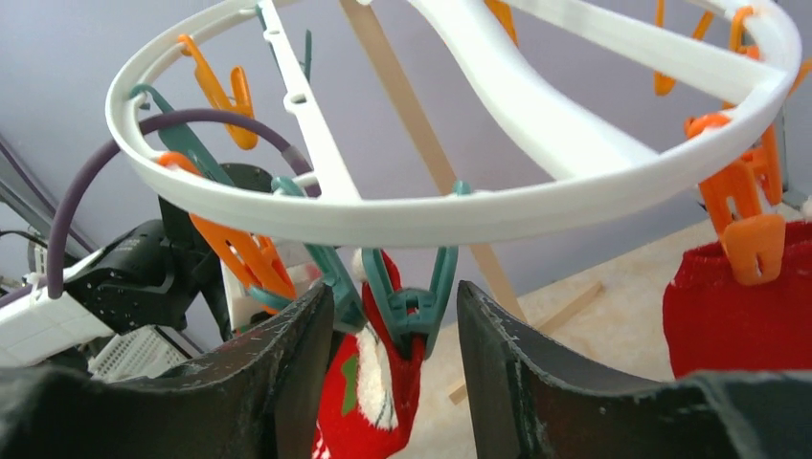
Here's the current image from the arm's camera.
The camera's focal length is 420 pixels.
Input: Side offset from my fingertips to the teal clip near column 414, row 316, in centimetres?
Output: right by 0.7
